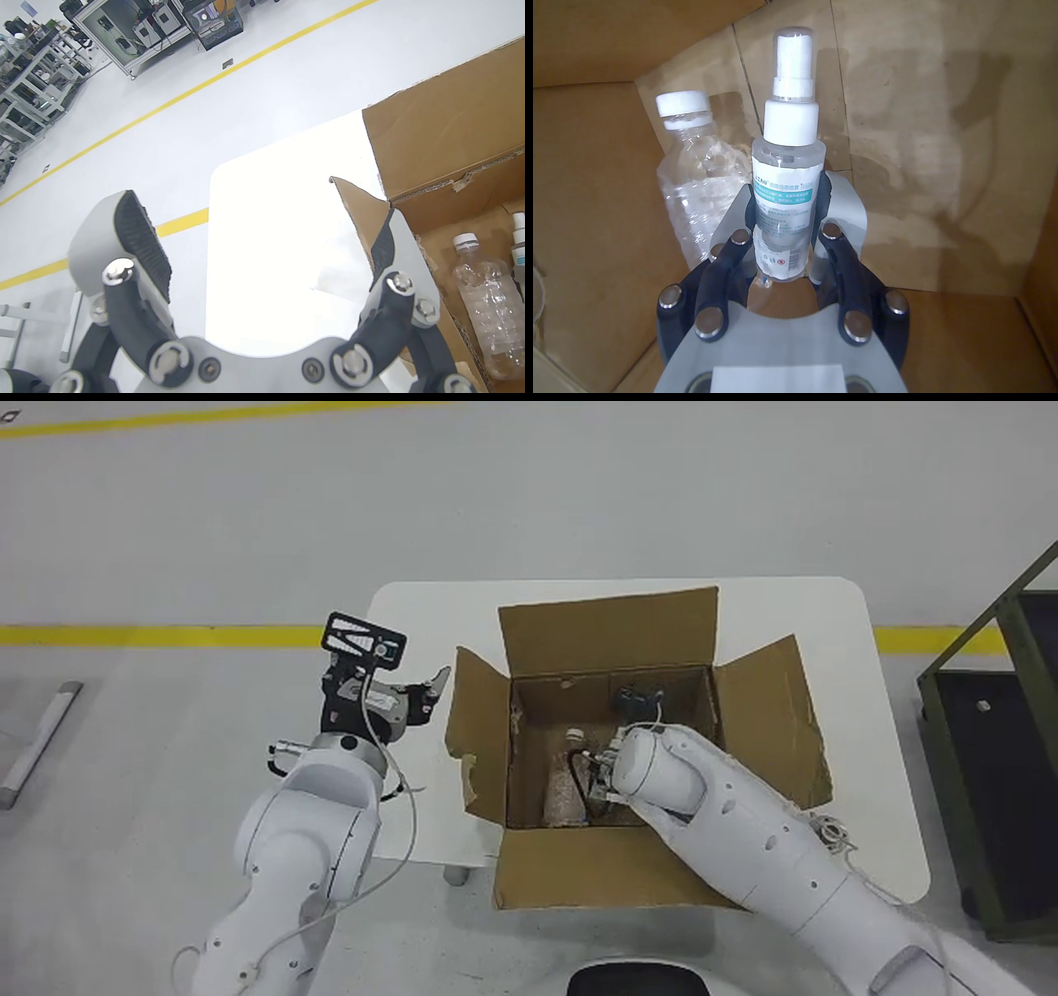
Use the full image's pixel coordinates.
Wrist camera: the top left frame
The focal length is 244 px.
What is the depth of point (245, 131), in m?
1.687
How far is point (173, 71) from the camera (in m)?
2.714
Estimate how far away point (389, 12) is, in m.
1.700
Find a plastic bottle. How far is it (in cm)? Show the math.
Pixel: (495, 315)
Endpoints: (468, 316), (520, 297)
Size in the image = √((520 - 468)² + (316 - 297)²) = 55 px
Real size ≈ 6.8 cm
Depth = focal length × real size / size in the image = 244 × 6.8 / 55 = 30.2 cm
